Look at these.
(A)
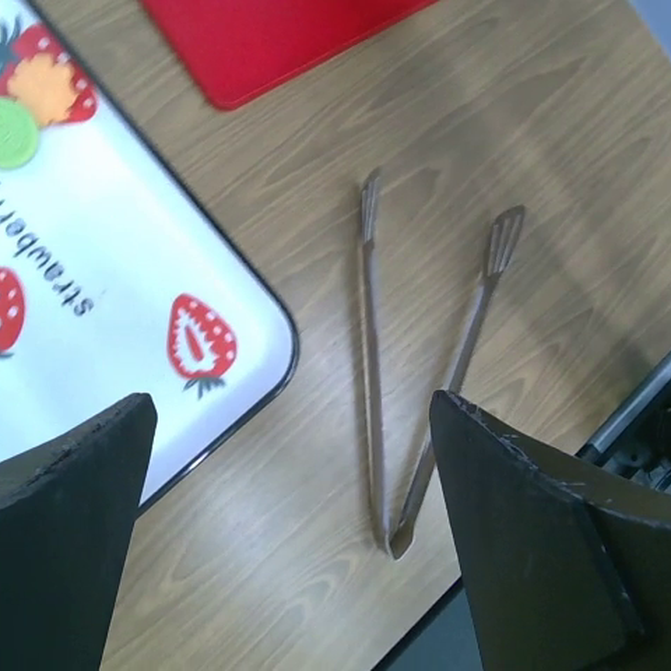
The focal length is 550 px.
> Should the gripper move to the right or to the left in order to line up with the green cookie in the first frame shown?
Left.
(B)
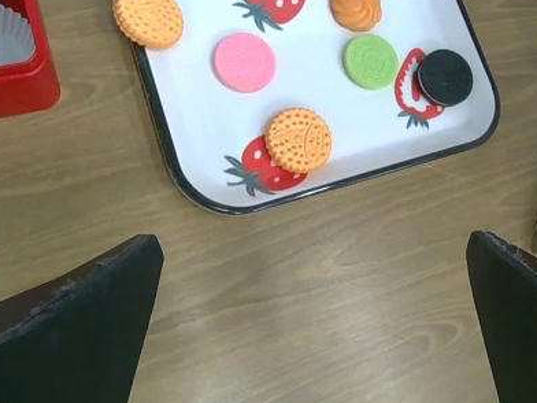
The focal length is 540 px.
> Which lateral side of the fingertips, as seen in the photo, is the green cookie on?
Right.
